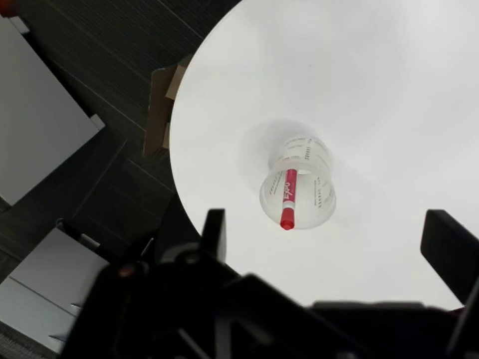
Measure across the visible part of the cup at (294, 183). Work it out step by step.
True size ≈ 8.5 cm
Endpoints: (260, 189), (330, 178)
Size in the image = √((330 - 260)² + (189 - 178)²) = 71 px
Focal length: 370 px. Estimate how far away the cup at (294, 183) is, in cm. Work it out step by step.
Distance from the camera = focal length · true size / size in the image = 370 · 8.5 / 71 = 44.3 cm
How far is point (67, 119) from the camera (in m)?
1.193
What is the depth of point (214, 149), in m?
0.547
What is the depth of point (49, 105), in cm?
114.1
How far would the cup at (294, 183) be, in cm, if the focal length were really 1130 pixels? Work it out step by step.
Distance from the camera = focal length · true size / size in the image = 1130 · 8.5 / 71 = 135.3 cm
